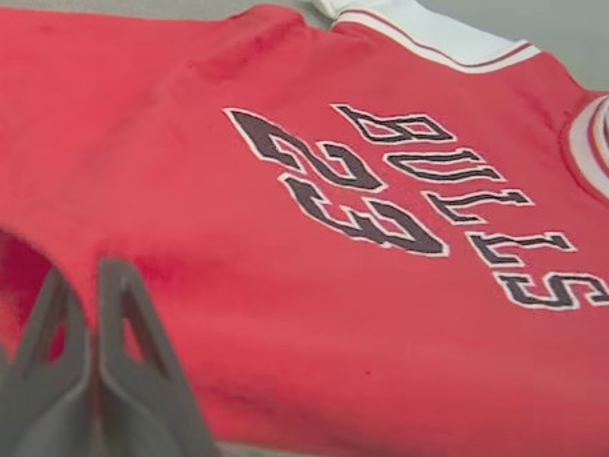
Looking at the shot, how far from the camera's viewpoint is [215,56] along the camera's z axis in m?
0.336

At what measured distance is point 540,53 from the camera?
50.0 cm

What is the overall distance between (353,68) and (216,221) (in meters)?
0.199

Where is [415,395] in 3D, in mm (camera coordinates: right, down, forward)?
(28, 44, 187)

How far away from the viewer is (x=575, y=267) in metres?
0.342

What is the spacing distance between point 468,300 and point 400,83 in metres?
0.178

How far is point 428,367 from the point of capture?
19.8cm

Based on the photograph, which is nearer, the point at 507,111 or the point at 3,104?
the point at 3,104

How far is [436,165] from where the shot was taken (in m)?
0.366

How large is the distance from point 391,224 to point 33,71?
0.574 feet

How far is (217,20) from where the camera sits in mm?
409

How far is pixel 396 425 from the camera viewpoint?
0.181 metres

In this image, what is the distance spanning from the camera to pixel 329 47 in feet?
1.314

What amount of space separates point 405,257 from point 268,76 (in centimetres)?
13.1

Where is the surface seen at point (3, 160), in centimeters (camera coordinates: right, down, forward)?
(-11.7, -2.7, 23.9)

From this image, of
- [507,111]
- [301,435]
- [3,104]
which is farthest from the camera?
[507,111]

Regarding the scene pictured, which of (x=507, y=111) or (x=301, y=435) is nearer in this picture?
(x=301, y=435)

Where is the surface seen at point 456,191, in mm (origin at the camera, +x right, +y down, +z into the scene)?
(71, -18, 355)

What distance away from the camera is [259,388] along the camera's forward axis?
161mm

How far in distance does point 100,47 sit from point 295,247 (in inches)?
6.10

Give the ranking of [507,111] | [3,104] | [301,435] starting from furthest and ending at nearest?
1. [507,111]
2. [3,104]
3. [301,435]

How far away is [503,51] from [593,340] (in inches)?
9.96
